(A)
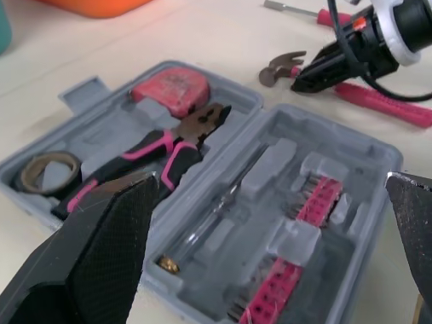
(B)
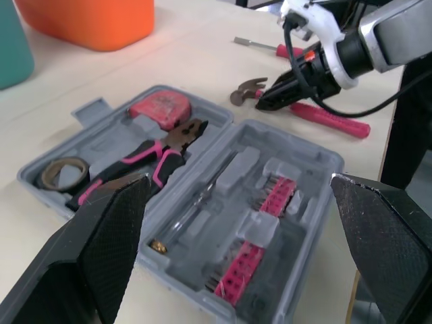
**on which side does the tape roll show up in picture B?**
left

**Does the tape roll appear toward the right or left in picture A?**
left

